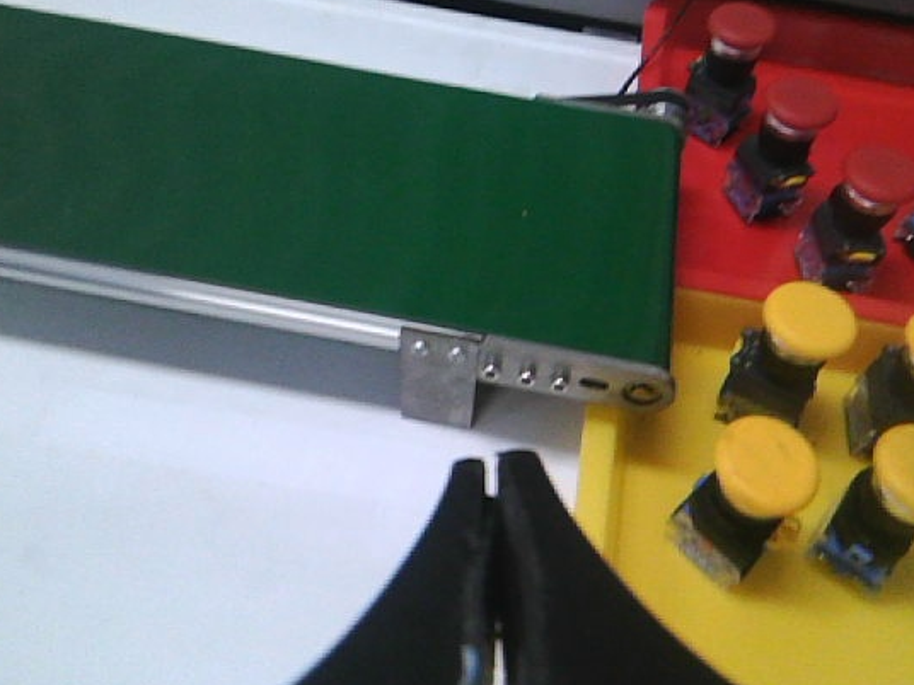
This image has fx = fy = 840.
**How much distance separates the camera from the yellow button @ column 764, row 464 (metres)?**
0.308 metres.

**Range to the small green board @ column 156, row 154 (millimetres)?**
387 millimetres.

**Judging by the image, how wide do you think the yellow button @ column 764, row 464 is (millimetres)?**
37 millimetres.

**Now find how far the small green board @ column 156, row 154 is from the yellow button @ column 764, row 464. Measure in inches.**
11.6 inches.

